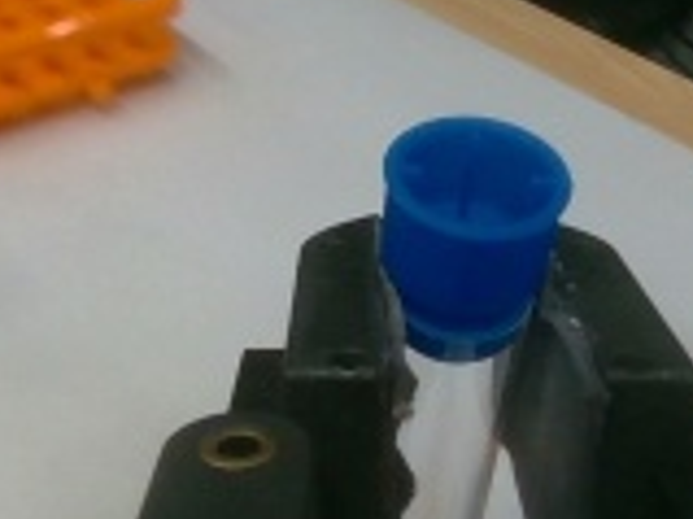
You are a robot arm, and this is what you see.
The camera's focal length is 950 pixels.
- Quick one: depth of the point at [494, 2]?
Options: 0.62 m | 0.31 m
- 0.62 m
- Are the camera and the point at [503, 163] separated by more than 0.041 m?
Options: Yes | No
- Yes
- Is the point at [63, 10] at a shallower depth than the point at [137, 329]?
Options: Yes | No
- No
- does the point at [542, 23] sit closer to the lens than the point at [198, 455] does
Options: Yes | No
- No
